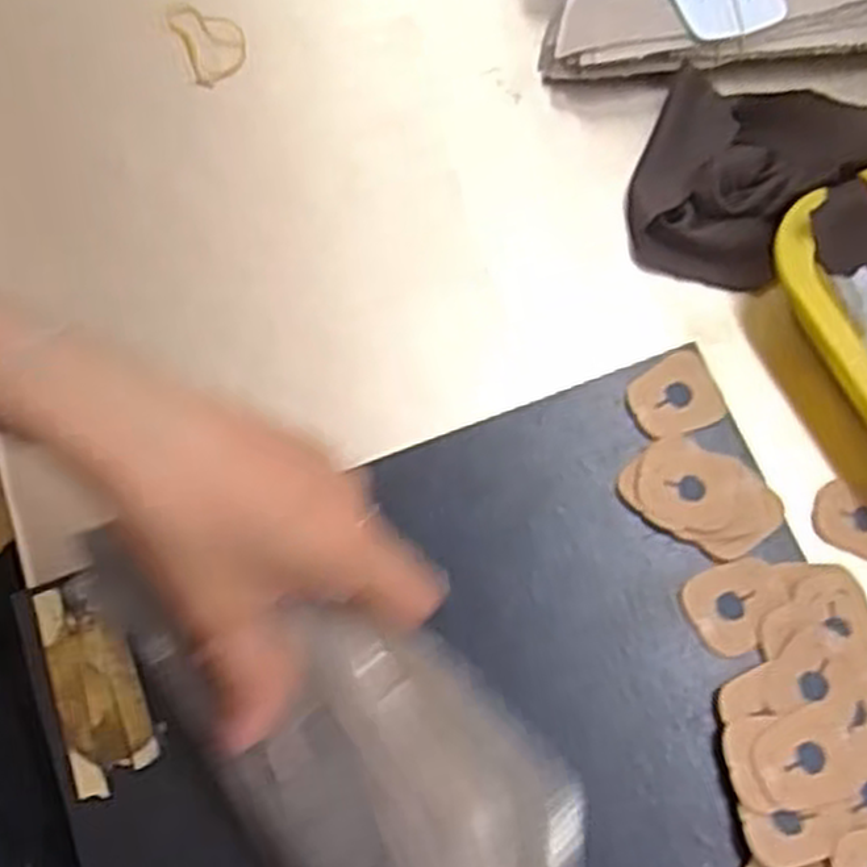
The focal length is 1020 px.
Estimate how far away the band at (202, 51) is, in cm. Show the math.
Endpoints: (173, 6), (215, 87)
Actual size ≈ 4.7 cm
Size in the image = sqrt((215 - 173)^2 + (87 - 6)^2) = 91 px
Depth = focal length * actual size / size in the image = 1020 * 4.7 / 91 = 52.7 cm
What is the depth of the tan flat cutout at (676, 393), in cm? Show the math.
Endpoints: (633, 419), (712, 377)
Actual size ≈ 3.8 cm
Size in the image = sqrt((712 - 633)^2 + (419 - 377)^2) = 89 px
Depth = focal length * actual size / size in the image = 1020 * 3.8 / 89 = 43.6 cm
